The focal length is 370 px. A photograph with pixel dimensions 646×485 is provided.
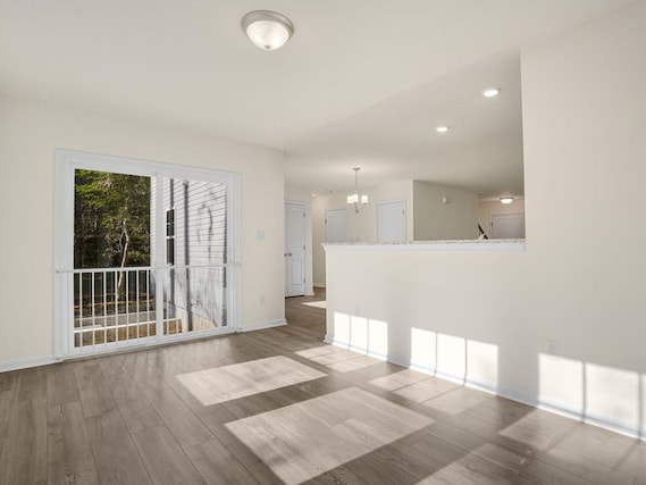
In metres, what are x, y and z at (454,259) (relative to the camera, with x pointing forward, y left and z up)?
(3.01, -1.09, -0.14)

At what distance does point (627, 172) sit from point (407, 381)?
211 centimetres

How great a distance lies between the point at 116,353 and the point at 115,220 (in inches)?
56.2

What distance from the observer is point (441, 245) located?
10.2ft

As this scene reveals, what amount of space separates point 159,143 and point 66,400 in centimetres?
280

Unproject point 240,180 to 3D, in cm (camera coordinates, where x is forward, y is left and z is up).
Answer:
(496, 110, 83)

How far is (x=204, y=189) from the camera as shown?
4.79m

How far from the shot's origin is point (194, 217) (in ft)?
15.5

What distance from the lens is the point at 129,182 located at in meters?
4.27

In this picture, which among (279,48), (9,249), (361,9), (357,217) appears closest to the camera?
(361,9)

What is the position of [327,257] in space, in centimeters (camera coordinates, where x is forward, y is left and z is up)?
(441, -6, -18)

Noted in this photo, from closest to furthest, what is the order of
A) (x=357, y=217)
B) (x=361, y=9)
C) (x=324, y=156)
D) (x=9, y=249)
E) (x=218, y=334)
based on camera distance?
(x=361, y=9)
(x=9, y=249)
(x=218, y=334)
(x=324, y=156)
(x=357, y=217)

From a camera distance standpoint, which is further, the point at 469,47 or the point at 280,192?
the point at 280,192

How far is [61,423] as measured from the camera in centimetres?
242

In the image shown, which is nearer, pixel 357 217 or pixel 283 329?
pixel 283 329

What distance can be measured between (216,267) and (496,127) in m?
3.92

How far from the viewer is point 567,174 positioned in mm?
2341

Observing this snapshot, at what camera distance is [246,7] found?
2250 millimetres

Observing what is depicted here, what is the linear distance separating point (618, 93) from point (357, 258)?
2.57m

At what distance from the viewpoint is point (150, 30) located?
2.48 m

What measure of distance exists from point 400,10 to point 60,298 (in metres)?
3.96

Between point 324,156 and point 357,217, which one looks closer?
point 324,156

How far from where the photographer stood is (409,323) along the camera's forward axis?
340 cm
